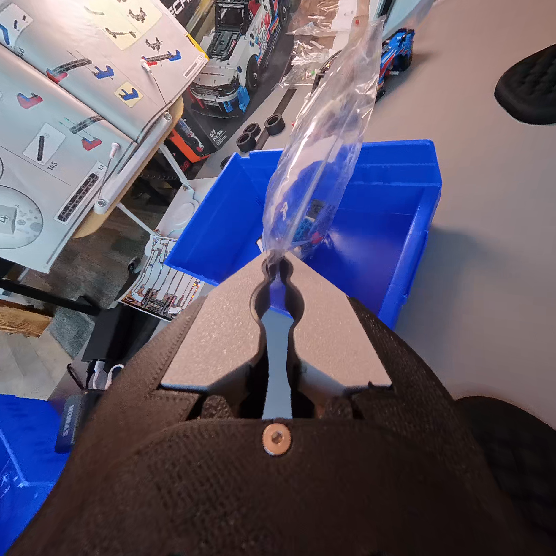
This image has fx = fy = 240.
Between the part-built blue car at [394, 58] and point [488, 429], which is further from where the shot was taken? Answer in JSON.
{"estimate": "part-built blue car at [394, 58]"}

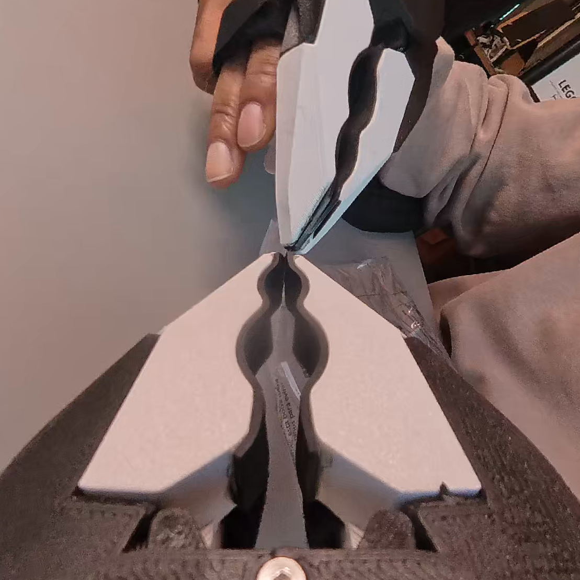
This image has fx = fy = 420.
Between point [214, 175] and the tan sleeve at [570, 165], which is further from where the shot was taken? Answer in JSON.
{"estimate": "tan sleeve at [570, 165]"}

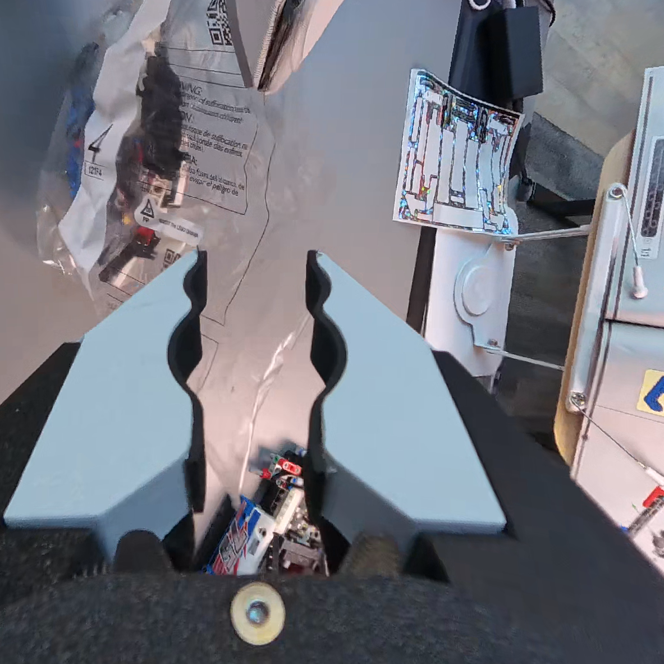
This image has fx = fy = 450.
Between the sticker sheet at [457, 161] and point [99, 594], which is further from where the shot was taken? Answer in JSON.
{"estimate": "sticker sheet at [457, 161]"}

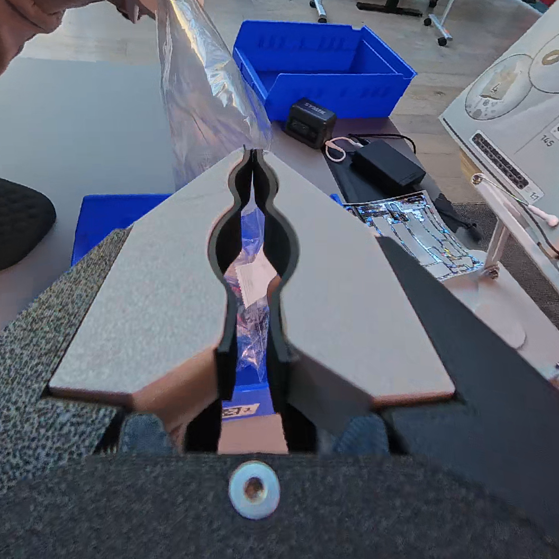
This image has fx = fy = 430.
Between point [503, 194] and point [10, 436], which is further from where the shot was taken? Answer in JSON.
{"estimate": "point [503, 194]"}

